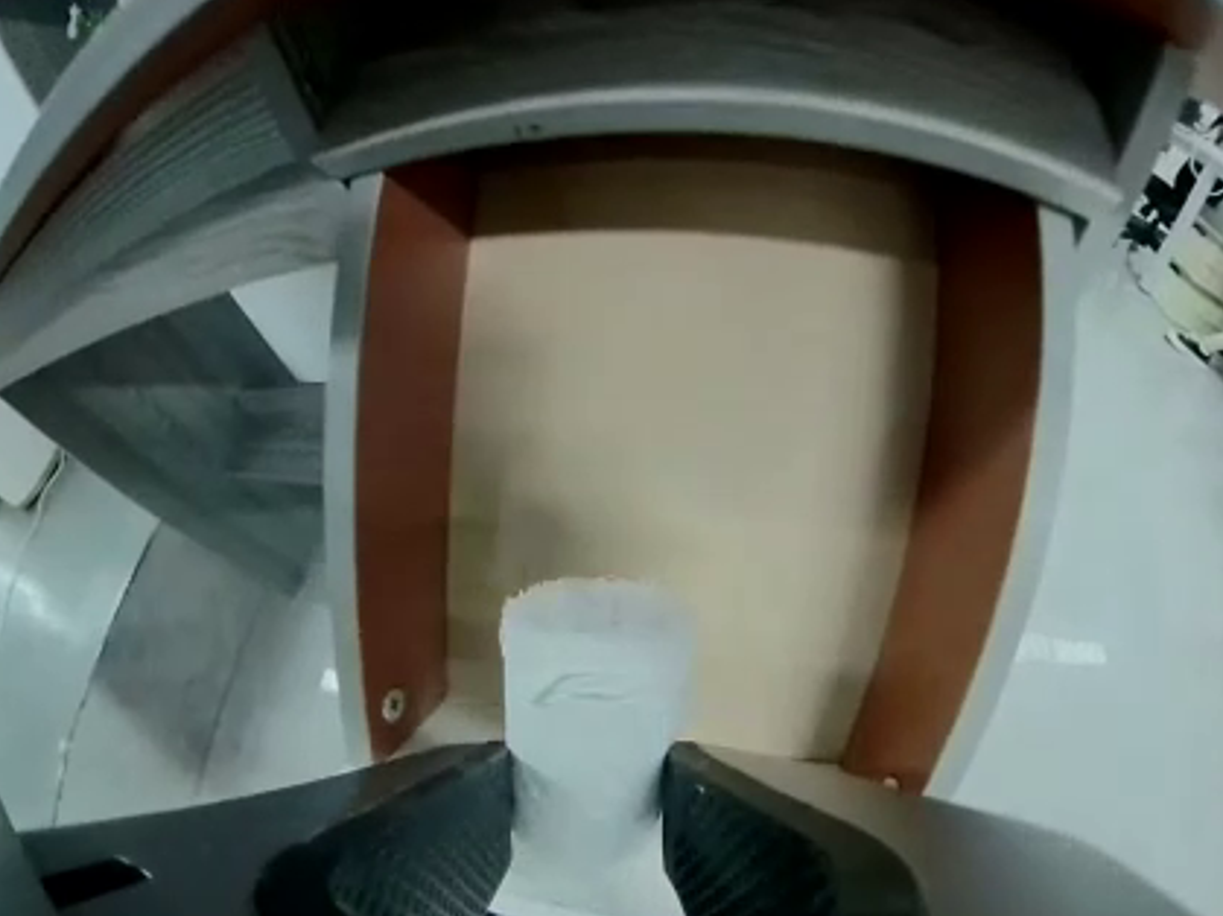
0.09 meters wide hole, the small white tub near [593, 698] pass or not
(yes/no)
yes

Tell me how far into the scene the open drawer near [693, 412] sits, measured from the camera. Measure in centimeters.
14.3

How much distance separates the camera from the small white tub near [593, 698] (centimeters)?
8.8

